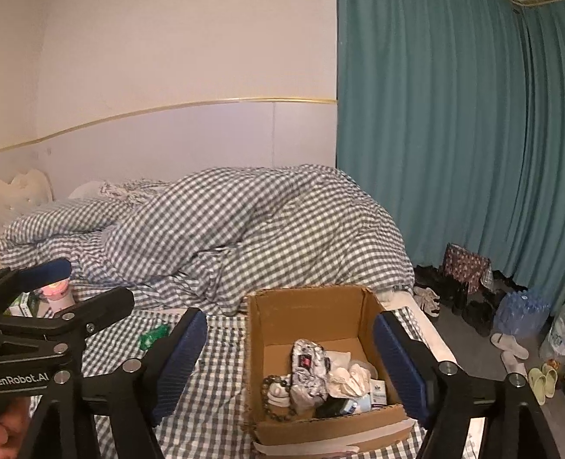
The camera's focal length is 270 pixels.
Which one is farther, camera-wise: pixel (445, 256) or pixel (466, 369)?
Pixel (445, 256).
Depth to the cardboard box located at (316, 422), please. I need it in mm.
228 millimeters.
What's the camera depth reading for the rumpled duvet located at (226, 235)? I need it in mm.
611 millimeters.
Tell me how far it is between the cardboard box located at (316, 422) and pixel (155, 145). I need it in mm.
1478 millimeters.
